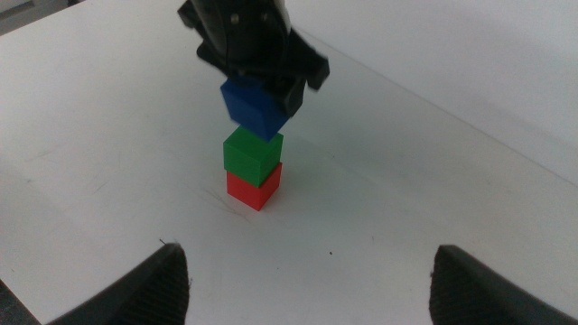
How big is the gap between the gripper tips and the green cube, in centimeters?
33.2 cm
